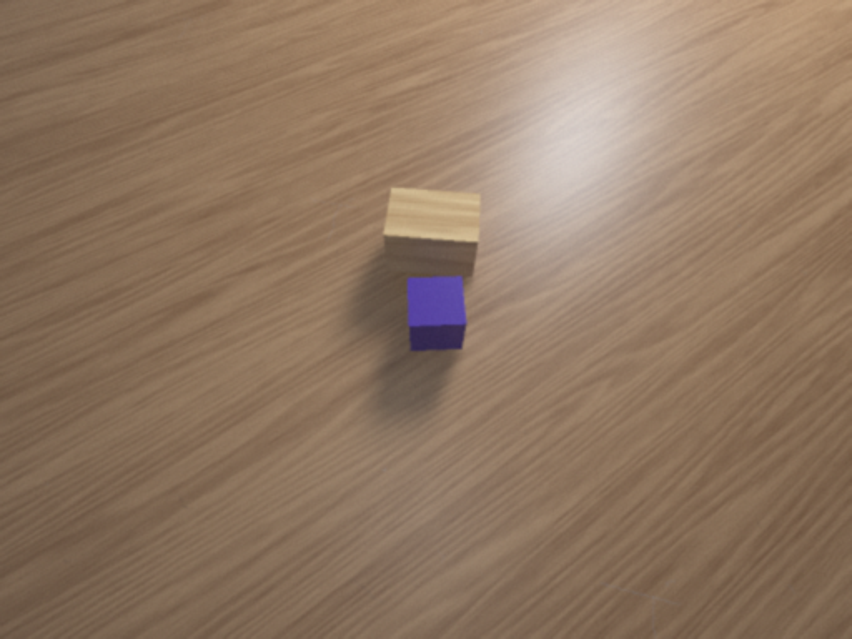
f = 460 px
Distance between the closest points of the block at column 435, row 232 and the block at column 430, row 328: 0.8 inches
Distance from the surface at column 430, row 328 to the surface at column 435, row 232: 2.3 inches
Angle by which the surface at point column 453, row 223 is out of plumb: 90°
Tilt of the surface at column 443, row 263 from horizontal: 90°
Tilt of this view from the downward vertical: 30°
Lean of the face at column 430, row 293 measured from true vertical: 90°
